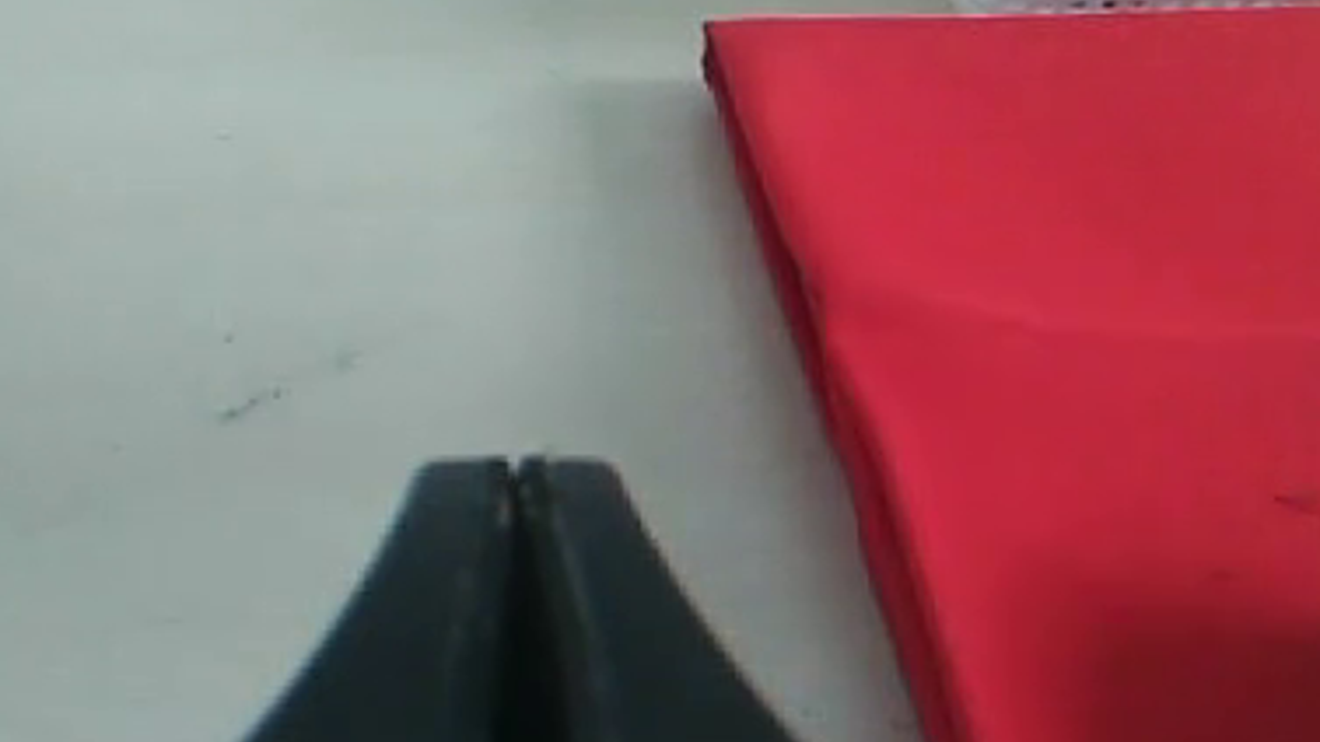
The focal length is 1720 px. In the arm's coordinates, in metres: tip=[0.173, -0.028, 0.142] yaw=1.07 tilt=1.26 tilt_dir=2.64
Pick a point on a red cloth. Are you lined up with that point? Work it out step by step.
Red cloth: at (1160, 299)
Where the gripper would land if lowered straight down: below the picture
Gap right in the picture ≈ 0.146 m
Gap up in the picture ≈ 0.210 m
Picture right, in the arm's axes = (cos(yaw), sin(yaw)) = (cos(1.07), sin(1.07)) = (0.480, 0.877)
Picture up, in the arm's axes = (-sin(yaw), cos(yaw)) = (-0.877, 0.480)
Move = gap right × picture right + gap up × picture up = 0.146 × (0.480, 0.877) + 0.210 × (-0.877, 0.480) = (-0.114, 0.229) m
Goal = tip + move = (0.173, -0.028) + (-0.114, 0.229) = (0.059, 0.201) m
Length of the move = √((-0.114)² + 0.229²) = 0.256 m
Lined up (within 0.02 m)? 0.256 ≥ 0.02, so no
